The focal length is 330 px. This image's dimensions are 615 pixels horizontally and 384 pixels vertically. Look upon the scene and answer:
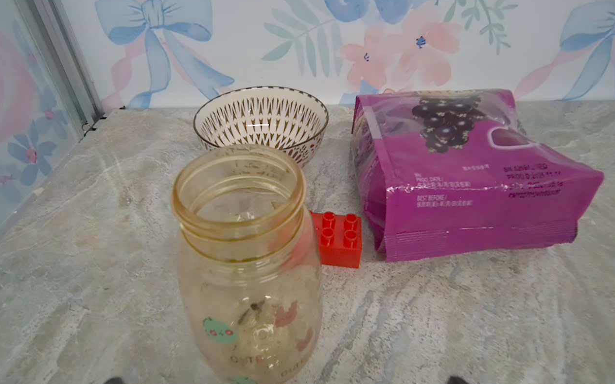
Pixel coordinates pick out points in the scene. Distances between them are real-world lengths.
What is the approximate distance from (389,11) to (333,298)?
1.129 ft

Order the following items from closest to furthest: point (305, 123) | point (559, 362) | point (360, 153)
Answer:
point (559, 362)
point (360, 153)
point (305, 123)

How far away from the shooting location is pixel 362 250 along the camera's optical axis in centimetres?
24.8

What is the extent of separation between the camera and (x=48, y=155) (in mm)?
399

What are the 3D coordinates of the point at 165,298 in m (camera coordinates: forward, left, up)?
(0.217, 0.099, -0.069)

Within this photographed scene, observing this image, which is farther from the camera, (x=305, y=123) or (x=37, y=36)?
(x=37, y=36)

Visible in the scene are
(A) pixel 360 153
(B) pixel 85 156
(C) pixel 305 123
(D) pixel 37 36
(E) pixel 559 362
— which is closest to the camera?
(E) pixel 559 362

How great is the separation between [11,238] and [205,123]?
18.6 cm

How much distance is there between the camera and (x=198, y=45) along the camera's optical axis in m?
0.424

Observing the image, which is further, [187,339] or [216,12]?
[216,12]

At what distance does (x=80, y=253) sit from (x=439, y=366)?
26.6cm

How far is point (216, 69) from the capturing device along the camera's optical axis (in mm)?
441

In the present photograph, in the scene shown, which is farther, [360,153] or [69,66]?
[69,66]

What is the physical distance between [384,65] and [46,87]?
0.437 meters

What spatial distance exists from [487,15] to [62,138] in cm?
56.4

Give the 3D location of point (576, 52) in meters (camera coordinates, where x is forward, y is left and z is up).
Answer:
(0.446, -0.340, 0.166)

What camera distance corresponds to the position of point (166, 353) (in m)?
0.189

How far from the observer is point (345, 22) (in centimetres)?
41.7

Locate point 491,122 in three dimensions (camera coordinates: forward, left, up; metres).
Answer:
(0.238, -0.127, 0.045)

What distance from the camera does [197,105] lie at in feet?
1.534

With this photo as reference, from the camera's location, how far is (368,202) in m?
0.235

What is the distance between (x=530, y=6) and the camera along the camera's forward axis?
41.5cm

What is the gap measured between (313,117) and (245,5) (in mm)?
197
